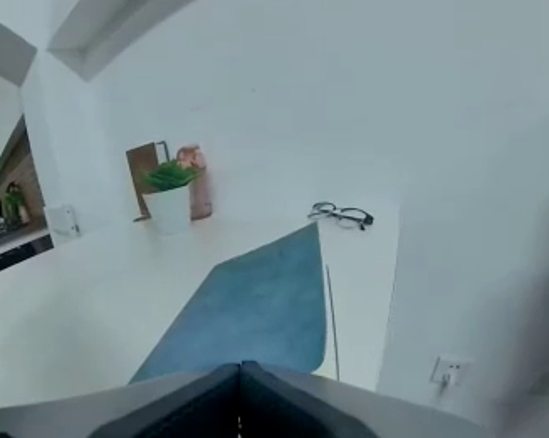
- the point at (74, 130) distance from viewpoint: 785 mm
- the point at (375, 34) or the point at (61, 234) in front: the point at (375, 34)
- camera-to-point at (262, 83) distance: 527 mm
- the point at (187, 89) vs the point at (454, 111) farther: the point at (187, 89)
